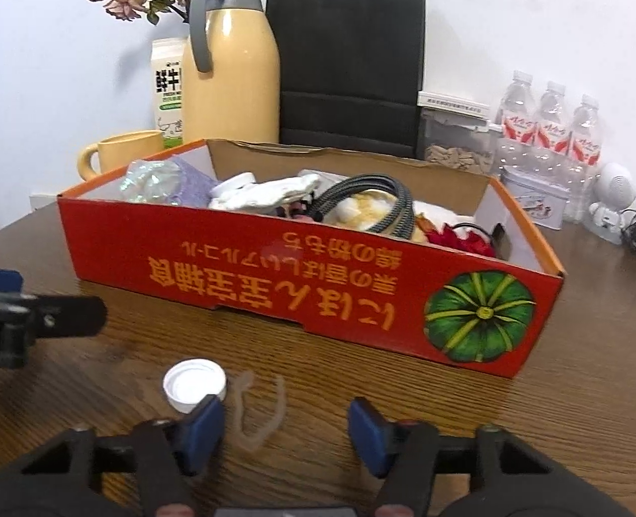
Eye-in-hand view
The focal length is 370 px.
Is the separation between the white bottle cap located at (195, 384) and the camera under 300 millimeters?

yes

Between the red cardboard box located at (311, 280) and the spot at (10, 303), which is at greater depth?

red cardboard box located at (311, 280)

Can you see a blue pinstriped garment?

no

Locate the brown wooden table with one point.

(587, 430)

